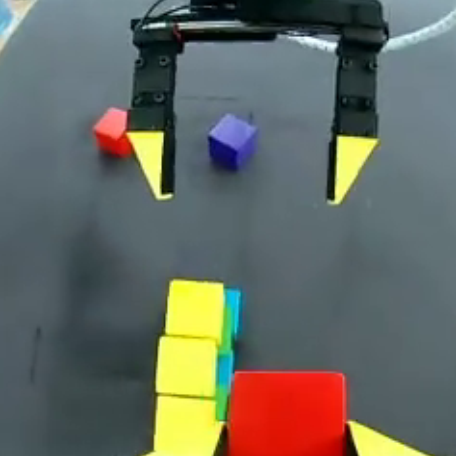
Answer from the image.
[request] Should I tell a person facing the camera to turn to their left from the yellow cube at (195,303) to find the red cube at (285,414)?
1: yes 2: no
[reply] 1: yes
[request] Which of the purple cube at (233,139) or the yellow cube at (195,303) could the wrist camera touch with a shorter straight move?
1: the purple cube 2: the yellow cube
[reply] 2: the yellow cube
[request] If a tool must reach the red cube at (285,414) from the side facing the yellow cube at (195,303), is that right or left, from the camera's view?
1: right 2: left
[reply] 2: left
[request] Calling sorted(objects, key=lambda o: o.y) on pixel coordinates with y pointing down, which is last, the purple cube at (233,139) or the yellow cube at (195,303)?
1: the yellow cube 2: the purple cube
[reply] 1: the yellow cube
